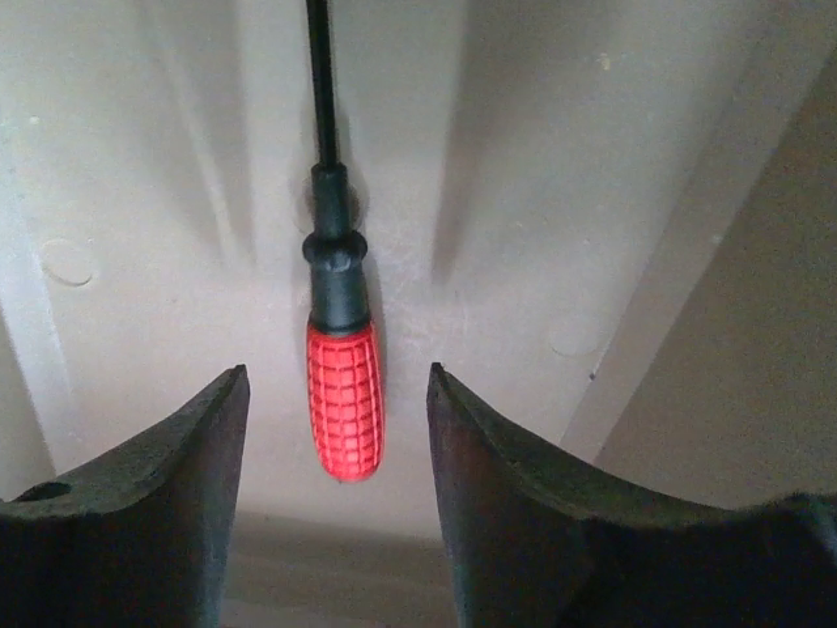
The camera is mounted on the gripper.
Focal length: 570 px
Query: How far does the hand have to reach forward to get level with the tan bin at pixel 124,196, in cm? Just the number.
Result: 3.6
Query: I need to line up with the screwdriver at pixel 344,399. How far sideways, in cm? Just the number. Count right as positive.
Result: 0.2
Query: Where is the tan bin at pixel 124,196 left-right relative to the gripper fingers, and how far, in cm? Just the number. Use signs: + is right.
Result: -5.6
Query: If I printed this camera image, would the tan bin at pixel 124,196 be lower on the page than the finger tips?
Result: no
